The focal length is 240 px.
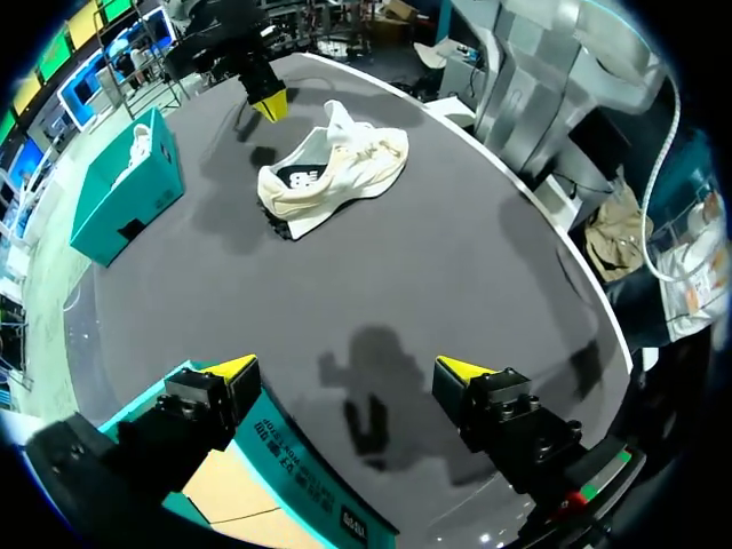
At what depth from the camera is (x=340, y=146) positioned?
0.972 feet

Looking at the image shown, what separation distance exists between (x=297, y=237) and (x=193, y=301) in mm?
210

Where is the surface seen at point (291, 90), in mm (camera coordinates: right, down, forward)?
(-202, -552, 557)

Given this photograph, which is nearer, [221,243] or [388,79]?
[221,243]

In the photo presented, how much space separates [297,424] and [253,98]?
414 mm

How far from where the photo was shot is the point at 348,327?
0.326 meters

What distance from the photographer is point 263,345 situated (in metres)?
0.315

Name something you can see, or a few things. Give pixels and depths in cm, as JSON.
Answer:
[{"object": "shoe", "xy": [332, 166], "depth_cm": 30.4}]

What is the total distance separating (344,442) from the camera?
27.0 centimetres

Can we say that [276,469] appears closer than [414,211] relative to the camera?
Yes

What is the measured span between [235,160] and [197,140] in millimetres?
218

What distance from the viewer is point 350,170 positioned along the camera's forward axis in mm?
329

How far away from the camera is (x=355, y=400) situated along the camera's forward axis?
291 mm

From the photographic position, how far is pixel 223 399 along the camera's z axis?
0.210ft

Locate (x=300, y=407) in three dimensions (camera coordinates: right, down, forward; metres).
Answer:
(-0.078, 0.182, 0.286)

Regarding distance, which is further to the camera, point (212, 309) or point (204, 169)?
point (204, 169)

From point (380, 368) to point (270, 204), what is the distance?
268 mm

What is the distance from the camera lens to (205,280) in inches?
13.69
